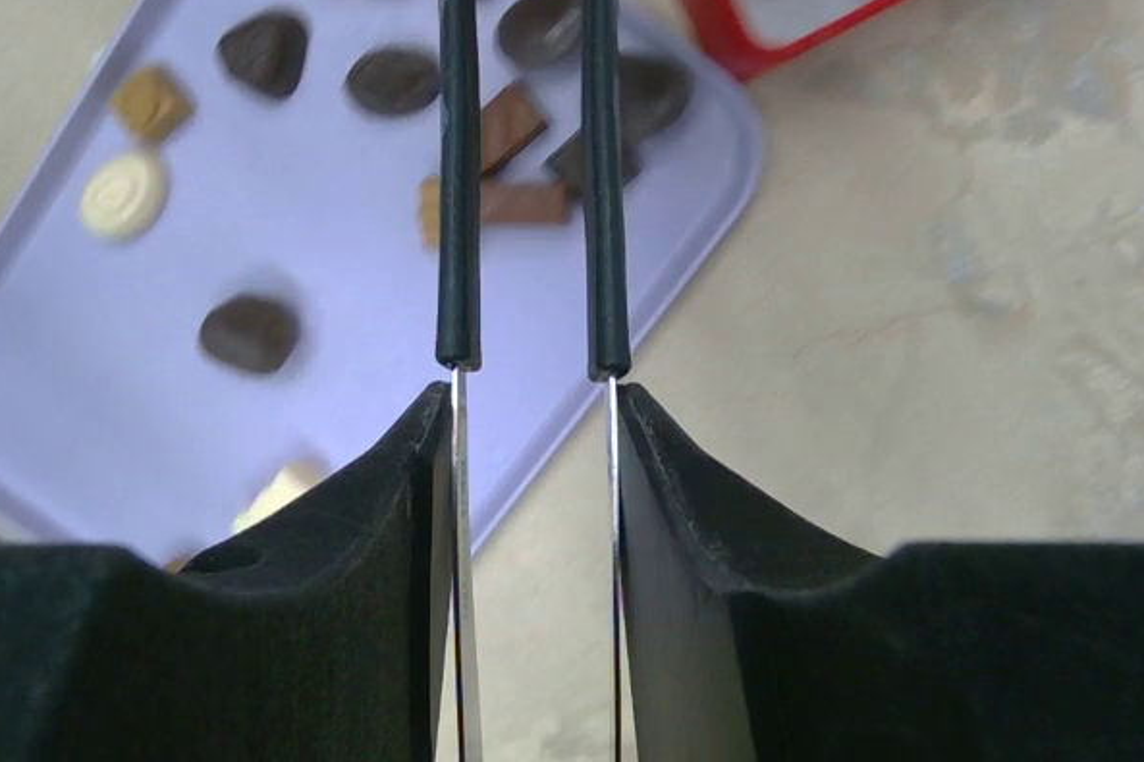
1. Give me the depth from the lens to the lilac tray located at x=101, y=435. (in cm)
33.7 cm
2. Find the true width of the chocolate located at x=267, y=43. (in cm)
2.9 cm
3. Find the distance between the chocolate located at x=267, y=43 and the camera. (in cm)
29.8 cm
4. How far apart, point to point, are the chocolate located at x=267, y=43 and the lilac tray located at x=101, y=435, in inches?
6.7 in
